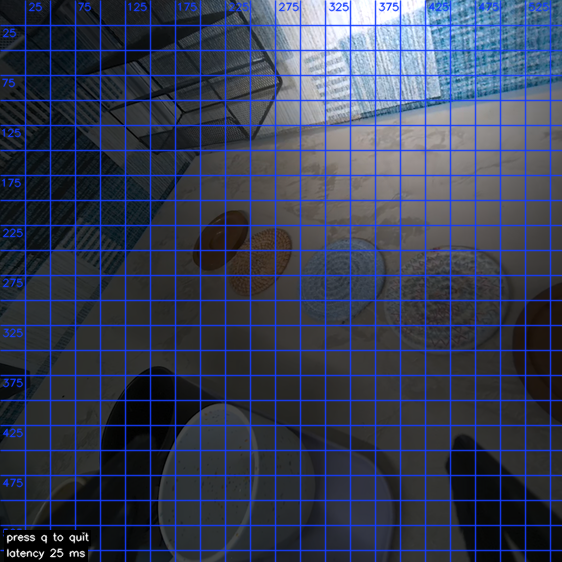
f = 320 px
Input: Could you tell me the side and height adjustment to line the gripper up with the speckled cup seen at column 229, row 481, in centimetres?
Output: Left by 6.4cm, then down by 19.5cm.
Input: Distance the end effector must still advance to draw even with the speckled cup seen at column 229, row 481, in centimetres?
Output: Around 11.6cm.
